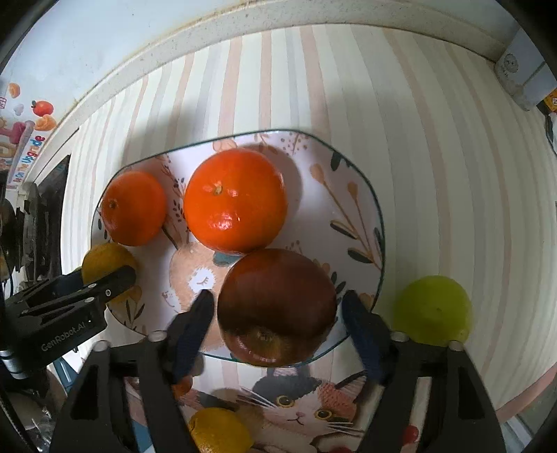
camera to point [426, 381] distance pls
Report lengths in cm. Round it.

Roughly 13 cm.

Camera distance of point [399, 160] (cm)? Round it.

Roughly 14 cm.

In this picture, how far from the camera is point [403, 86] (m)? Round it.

Roughly 0.13 m.

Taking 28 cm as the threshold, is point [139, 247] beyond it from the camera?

No.

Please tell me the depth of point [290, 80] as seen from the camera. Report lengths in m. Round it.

Roughly 0.16 m.

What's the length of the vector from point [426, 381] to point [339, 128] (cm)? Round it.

Roughly 23 cm.

